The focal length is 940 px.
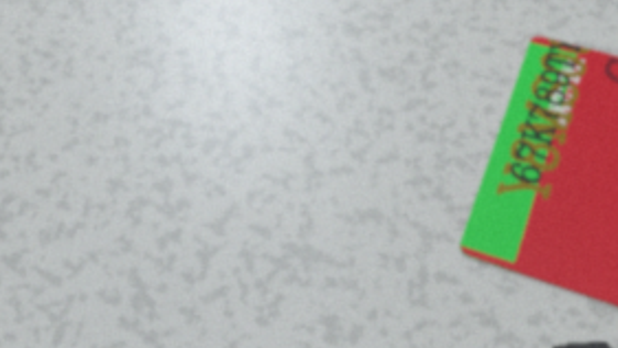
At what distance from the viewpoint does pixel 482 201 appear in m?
0.266

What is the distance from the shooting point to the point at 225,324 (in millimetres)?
244

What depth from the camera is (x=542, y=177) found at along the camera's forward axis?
0.271m

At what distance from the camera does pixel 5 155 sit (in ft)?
0.903

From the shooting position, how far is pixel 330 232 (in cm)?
26.1
